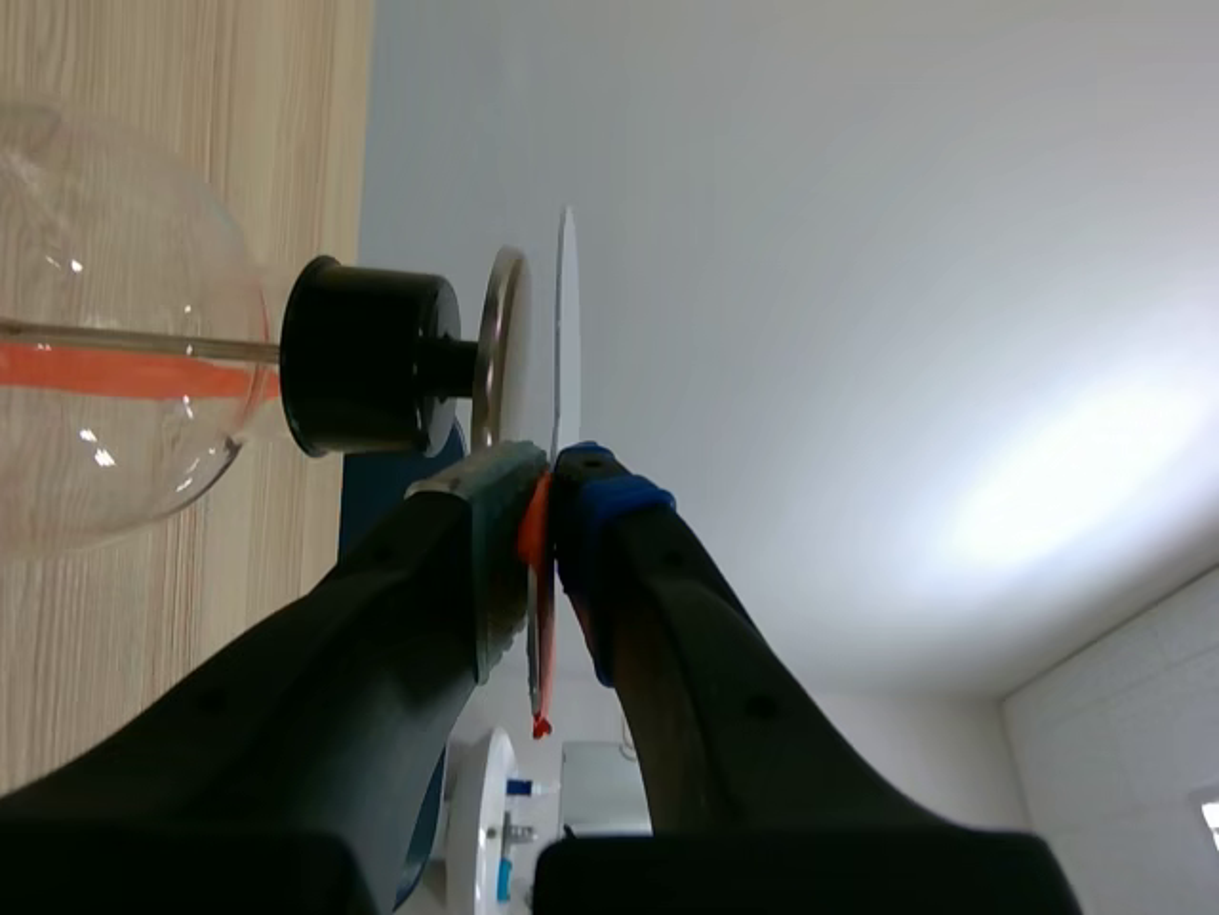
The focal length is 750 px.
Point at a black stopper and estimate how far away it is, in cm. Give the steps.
Location: (374, 357)
Endpoints: (379, 271), (379, 448)
Apparent size = 448 - 271 = 177 px
Physical size ≈ 3.3 cm
Distance = focal length × physical size / apparent size = 750 × 3.3 / 177 = 14.0 cm
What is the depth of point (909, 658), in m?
2.40
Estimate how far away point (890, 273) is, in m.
1.17
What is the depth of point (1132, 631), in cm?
209.2
